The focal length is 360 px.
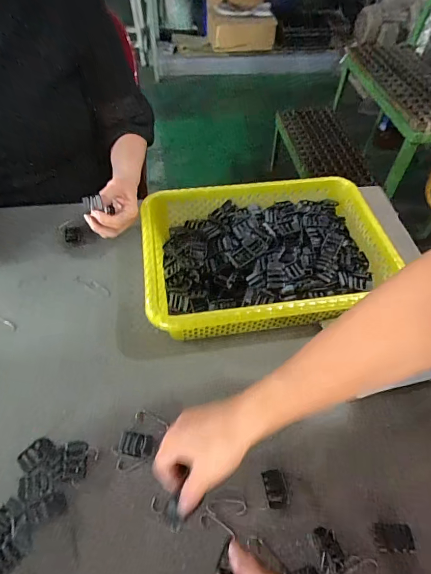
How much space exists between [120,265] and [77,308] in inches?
3.77

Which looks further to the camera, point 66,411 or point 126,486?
point 66,411

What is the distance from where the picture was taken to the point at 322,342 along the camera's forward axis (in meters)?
0.291

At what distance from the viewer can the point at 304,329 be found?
0.512 meters

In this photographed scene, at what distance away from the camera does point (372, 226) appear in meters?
0.547

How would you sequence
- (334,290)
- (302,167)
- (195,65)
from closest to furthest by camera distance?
1. (334,290)
2. (302,167)
3. (195,65)

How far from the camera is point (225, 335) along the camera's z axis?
0.518 m

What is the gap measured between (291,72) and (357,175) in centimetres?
147.1

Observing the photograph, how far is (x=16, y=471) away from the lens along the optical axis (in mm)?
407

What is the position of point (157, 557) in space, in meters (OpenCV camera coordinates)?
(-0.059, 0.279, 0.370)

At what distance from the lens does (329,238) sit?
54.6cm

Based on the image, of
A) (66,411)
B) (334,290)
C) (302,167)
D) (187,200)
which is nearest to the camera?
(66,411)

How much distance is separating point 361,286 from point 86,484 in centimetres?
43.5

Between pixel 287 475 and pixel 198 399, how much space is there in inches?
5.36

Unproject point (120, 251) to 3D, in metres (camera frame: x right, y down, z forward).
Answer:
(-0.159, -0.059, 0.604)

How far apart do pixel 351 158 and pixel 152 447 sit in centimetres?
137.9

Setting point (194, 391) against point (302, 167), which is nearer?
point (194, 391)

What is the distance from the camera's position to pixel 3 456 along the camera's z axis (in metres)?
0.416

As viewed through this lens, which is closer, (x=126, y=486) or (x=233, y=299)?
(x=126, y=486)

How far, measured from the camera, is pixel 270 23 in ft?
7.647

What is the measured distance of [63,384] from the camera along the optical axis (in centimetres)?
46.1

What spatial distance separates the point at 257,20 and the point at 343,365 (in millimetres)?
2602

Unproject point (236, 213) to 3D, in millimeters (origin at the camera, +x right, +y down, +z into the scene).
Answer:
(33, -119, 584)
